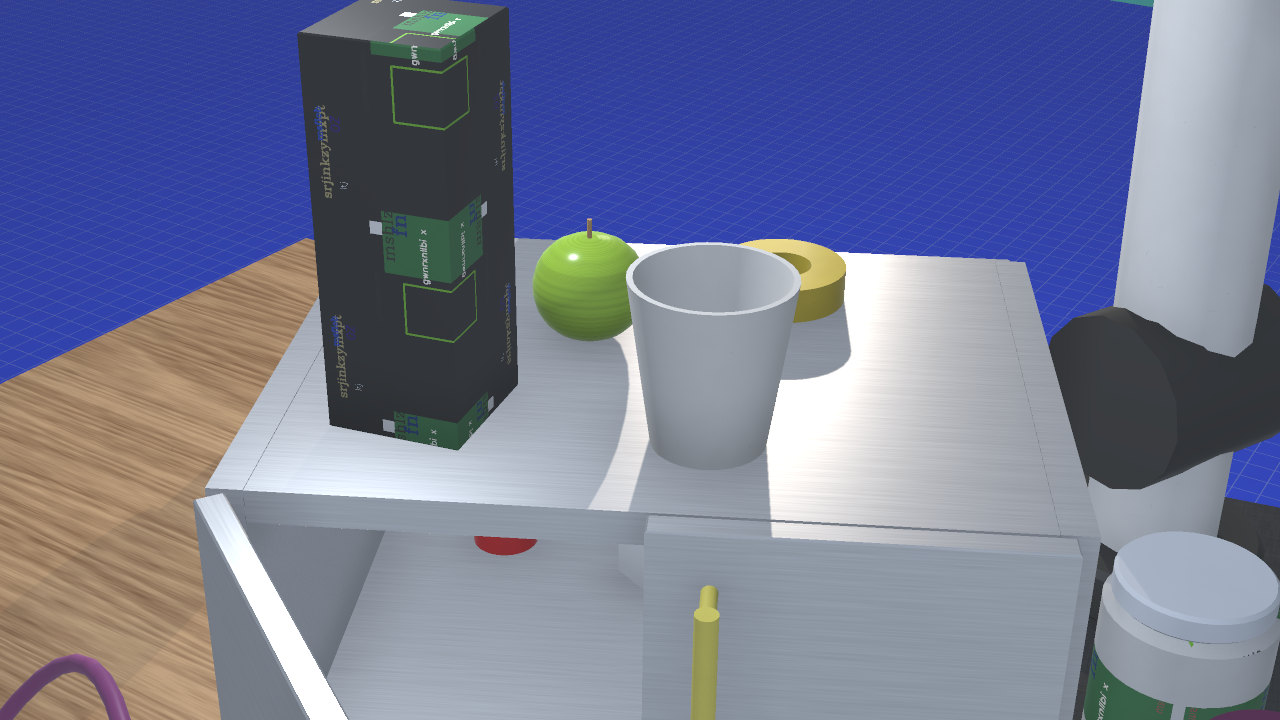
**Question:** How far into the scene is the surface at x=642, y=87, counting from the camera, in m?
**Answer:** Approximately 4.618 metres.

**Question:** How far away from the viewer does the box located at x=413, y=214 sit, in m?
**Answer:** 0.749 metres from the camera.

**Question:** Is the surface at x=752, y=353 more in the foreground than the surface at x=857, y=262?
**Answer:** yep

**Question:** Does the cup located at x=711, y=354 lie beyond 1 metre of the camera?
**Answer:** nope

